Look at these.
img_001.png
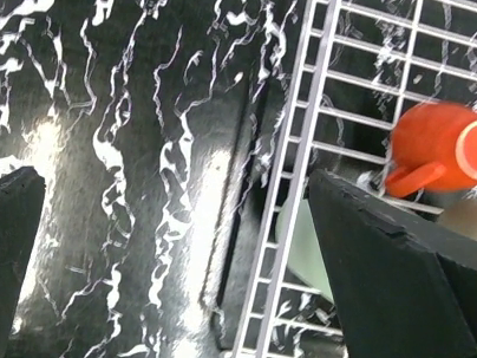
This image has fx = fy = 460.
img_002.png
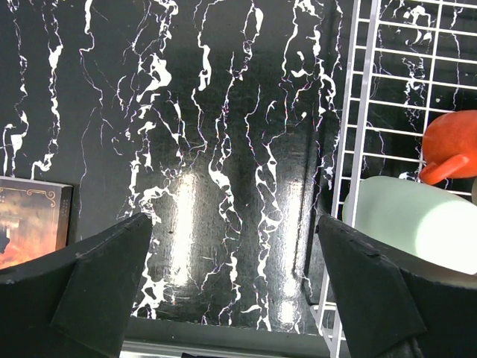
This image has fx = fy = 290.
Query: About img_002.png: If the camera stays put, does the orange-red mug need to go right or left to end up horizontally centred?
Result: left
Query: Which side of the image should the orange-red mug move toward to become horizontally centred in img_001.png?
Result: left
